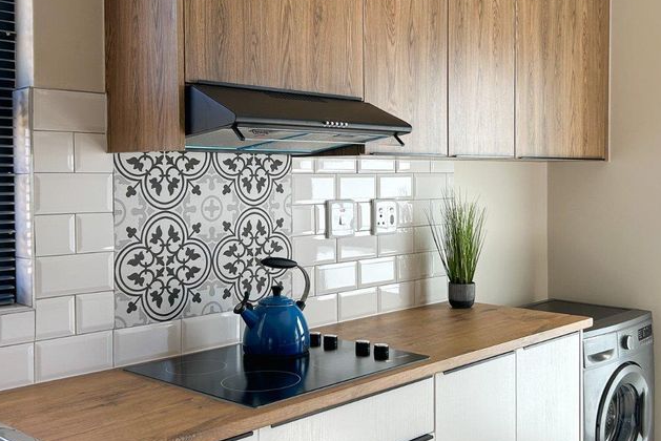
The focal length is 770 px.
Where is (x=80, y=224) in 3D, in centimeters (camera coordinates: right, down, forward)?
(-67, 1, 212)

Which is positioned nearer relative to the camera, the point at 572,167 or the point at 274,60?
the point at 274,60

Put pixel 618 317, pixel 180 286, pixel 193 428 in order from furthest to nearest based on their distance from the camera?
pixel 618 317, pixel 180 286, pixel 193 428

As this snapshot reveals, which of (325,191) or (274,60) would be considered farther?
(325,191)

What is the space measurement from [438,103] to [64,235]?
1252 millimetres

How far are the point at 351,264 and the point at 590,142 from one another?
1.29m

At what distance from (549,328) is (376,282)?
67 centimetres

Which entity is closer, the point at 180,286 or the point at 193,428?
the point at 193,428

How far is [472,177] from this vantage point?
3.38 meters

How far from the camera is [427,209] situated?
10.4 feet

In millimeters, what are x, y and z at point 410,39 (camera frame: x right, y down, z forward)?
(260, -589, 2468)

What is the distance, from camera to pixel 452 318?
2.84 meters

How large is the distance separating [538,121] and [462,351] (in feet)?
3.78

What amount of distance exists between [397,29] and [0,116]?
118cm

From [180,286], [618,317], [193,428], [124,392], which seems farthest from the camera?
[618,317]

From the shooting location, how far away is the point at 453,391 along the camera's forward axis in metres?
2.24

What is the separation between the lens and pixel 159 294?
230cm

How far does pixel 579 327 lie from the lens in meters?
2.78

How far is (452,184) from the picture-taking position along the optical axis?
3.28 m

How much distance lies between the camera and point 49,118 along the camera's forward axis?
2047mm

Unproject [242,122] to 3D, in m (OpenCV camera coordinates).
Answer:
(-0.20, -0.23, 1.80)

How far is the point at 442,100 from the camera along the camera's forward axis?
102 inches

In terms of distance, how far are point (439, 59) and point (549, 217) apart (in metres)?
1.46
